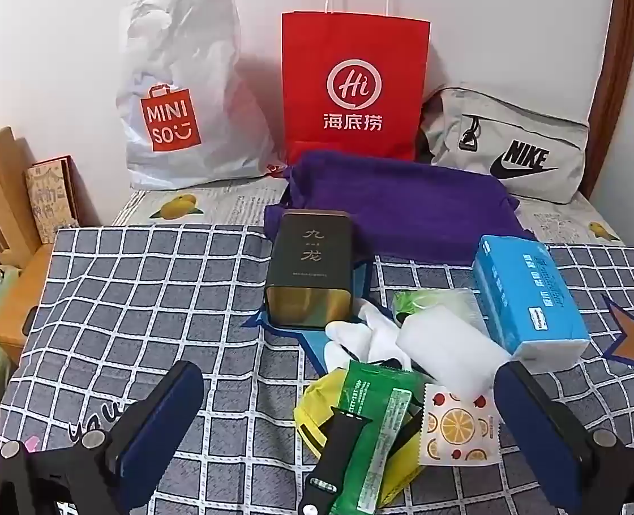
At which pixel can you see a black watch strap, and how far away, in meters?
(330, 460), 0.224 meters

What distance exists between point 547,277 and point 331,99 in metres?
0.412

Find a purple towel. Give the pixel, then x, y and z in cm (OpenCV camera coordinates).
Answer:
(401, 206), at (12.7, -7.8, 50.9)

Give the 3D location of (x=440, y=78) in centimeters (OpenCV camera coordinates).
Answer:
(24.1, -36.4, 60.0)

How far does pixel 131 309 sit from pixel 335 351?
0.238 m

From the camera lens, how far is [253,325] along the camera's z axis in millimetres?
342

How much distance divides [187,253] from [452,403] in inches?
13.40

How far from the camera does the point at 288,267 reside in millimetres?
321

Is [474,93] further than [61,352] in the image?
Yes

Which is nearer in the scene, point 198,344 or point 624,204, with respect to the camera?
point 198,344

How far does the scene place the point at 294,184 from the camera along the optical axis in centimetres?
48.6

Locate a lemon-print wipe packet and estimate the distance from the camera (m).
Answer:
(461, 428), 0.220 m

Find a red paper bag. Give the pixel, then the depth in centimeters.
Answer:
(355, 86), 50.3 centimeters

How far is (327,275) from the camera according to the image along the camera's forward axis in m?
0.313

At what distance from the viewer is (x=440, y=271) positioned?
15.95 inches

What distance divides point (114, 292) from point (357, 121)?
1.461ft

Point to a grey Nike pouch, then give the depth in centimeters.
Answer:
(514,149), 51.7 centimeters

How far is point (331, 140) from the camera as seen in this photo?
0.569 metres

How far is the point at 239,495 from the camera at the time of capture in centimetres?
21.5

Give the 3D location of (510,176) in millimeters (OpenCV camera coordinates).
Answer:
(339, -146, 535)

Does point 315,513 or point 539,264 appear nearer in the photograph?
point 315,513

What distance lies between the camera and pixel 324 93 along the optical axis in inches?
20.23

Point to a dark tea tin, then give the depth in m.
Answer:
[311, 267], 0.321 m
